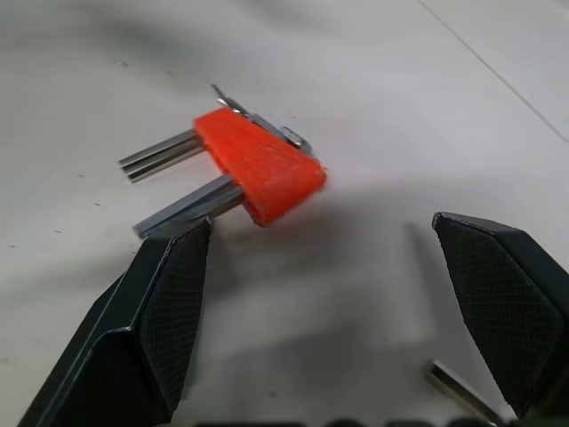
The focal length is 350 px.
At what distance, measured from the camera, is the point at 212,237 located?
0.107 m

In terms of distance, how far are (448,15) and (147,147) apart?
0.705 feet

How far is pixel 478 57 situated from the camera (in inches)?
8.17

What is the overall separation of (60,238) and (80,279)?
15 millimetres

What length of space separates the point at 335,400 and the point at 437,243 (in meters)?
0.064

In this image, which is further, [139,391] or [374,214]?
[374,214]

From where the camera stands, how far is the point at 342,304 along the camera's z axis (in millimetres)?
102

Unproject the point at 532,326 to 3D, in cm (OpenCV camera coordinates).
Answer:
(4.6, 2.1, 6.3)

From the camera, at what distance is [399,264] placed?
0.113 metres

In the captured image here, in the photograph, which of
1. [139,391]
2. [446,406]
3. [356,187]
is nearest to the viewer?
[139,391]

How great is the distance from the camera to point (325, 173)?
0.419 ft

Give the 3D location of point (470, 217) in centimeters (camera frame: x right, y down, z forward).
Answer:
(5.1, 0.1, 9.3)

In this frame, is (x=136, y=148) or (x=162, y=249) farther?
(x=136, y=148)

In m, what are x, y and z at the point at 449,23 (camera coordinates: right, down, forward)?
(0.108, -0.121, 0.221)

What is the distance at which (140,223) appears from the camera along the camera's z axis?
104 mm

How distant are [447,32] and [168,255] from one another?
22.8 centimetres

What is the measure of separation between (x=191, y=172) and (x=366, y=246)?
0.063 m

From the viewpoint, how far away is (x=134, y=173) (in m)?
0.113

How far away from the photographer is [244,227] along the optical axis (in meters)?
0.110

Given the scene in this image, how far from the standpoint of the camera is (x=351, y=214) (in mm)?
120

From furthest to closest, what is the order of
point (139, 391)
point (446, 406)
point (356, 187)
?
point (356, 187)
point (446, 406)
point (139, 391)

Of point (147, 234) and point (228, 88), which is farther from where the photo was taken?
point (228, 88)
